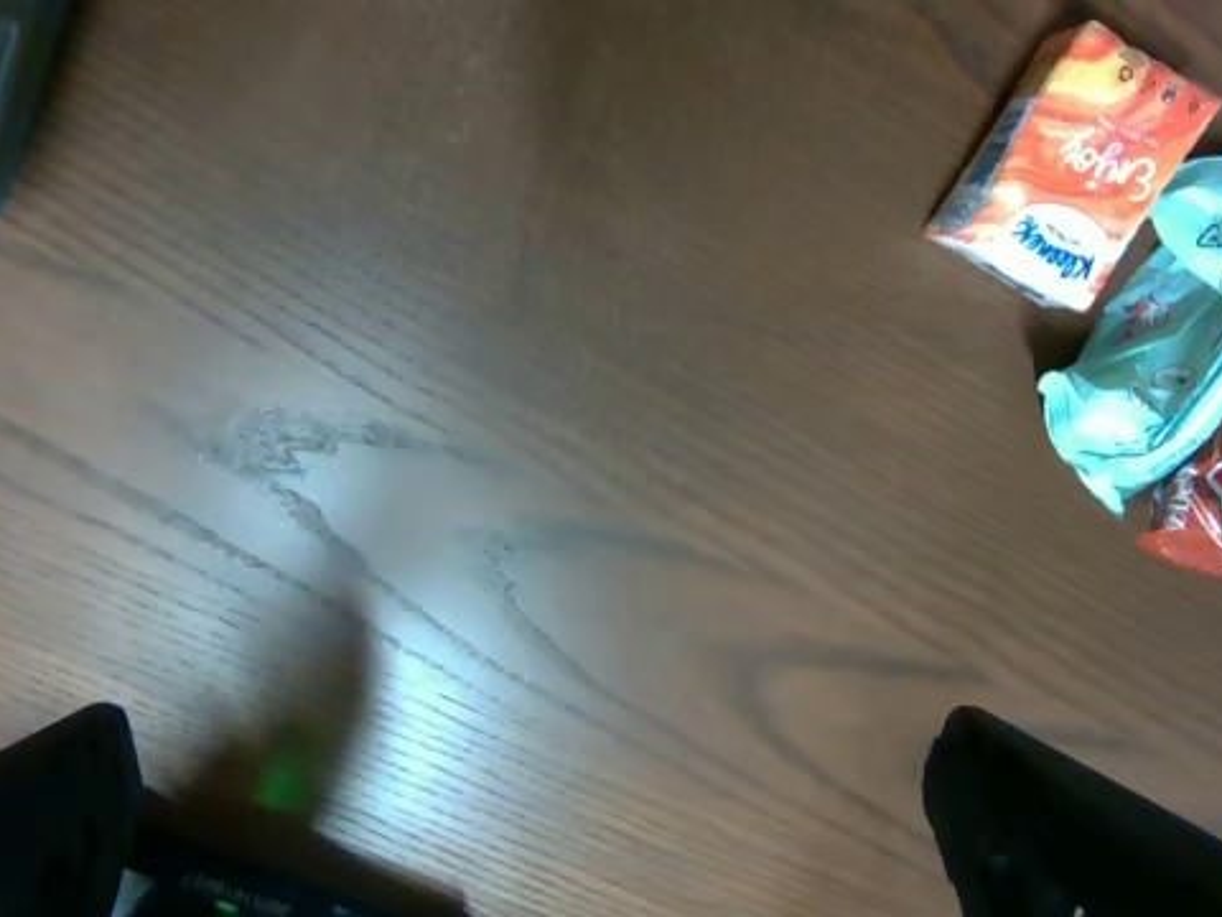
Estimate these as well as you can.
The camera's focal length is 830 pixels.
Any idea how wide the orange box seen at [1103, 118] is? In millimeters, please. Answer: ~54 millimeters
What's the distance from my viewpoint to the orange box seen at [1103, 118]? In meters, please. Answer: ~0.252 meters
